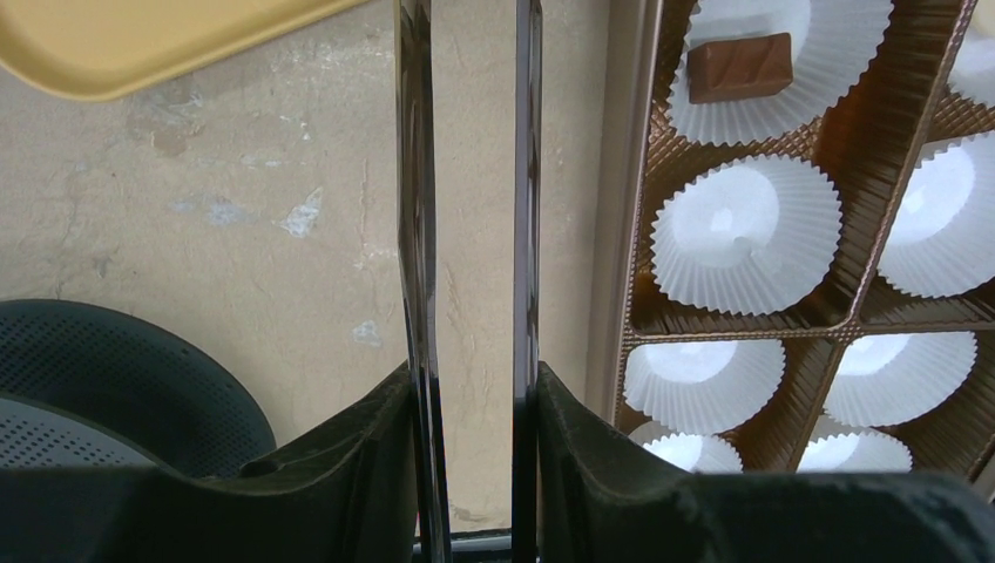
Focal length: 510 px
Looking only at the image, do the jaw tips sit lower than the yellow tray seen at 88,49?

Yes.

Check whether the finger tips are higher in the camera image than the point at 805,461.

Yes.

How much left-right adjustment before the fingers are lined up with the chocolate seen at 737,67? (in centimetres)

Probably 9.4 centimetres right.

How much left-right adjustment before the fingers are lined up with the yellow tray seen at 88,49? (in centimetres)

Probably 14.7 centimetres left.

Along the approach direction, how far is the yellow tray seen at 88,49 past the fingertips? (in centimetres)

10.8 centimetres or so.

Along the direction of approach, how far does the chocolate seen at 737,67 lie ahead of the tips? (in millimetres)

That'd be 103 millimetres.

